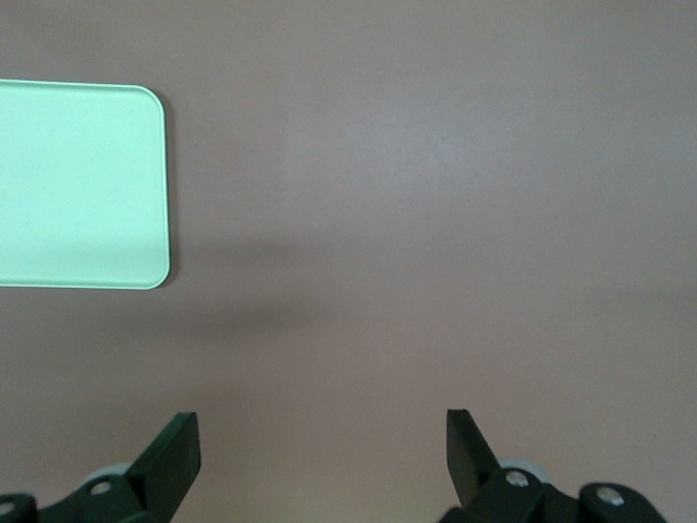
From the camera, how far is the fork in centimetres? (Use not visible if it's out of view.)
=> not visible
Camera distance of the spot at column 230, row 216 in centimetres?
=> Along the camera's viewing axis, the spot at column 230, row 216 is 57 cm out.
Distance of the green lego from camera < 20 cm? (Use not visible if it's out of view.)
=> not visible
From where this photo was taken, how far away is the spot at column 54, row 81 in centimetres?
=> The depth of the spot at column 54, row 81 is 53 cm.
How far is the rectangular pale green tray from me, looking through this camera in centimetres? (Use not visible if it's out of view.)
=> Relative to the camera, the rectangular pale green tray sits at a depth of 55 cm.
